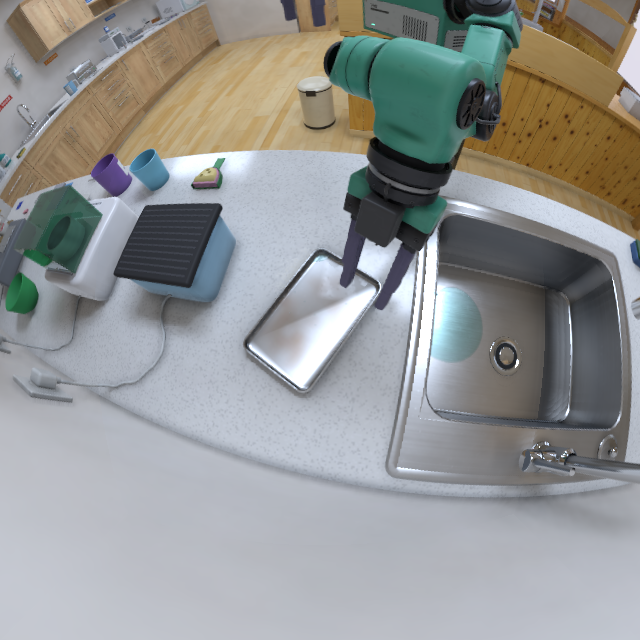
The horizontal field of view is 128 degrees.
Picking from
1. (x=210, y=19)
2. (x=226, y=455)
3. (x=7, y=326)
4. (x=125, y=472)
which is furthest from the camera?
(x=210, y=19)

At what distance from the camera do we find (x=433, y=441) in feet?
1.222

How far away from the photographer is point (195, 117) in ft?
7.028

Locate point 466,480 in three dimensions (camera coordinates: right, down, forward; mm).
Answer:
(220, 241, 346)

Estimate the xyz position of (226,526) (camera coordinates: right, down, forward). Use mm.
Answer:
(-72, 158, 172)

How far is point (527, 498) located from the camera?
0.311 m

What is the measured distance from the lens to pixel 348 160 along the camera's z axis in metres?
0.543

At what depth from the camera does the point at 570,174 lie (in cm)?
135.6

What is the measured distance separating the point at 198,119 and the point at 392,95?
292.7 cm

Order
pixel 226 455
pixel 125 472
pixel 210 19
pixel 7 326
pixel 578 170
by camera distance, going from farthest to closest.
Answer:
pixel 210 19
pixel 578 170
pixel 7 326
pixel 226 455
pixel 125 472

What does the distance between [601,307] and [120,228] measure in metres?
1.105

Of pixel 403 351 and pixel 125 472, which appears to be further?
pixel 403 351

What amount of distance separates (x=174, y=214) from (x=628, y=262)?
3.352 feet

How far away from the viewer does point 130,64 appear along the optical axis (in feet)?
5.733

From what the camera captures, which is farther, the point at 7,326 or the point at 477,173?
the point at 477,173

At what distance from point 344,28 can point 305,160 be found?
1.287 m

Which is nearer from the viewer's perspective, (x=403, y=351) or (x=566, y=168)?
(x=403, y=351)

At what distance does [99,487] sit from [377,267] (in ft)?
1.528

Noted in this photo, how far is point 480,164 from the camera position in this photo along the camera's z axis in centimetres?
161.3

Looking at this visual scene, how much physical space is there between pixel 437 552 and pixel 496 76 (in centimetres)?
61.1

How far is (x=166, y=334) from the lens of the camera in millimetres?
470

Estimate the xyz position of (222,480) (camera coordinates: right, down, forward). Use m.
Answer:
(-0.108, 0.178, 0.271)

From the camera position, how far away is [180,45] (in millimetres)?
2234
